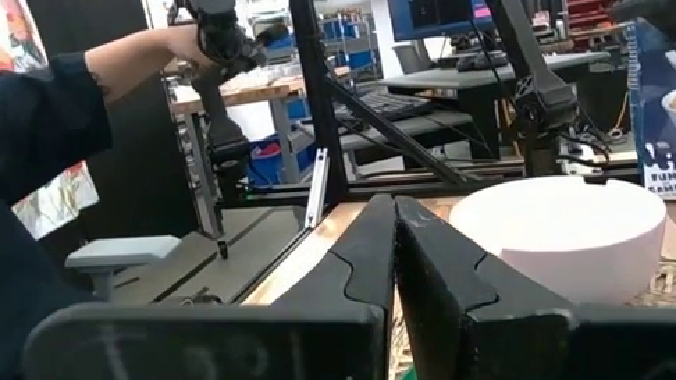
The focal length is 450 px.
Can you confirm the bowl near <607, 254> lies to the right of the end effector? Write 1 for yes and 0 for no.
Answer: 1
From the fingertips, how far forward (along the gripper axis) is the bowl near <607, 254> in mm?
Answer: 192 mm
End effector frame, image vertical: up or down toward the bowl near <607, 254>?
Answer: down
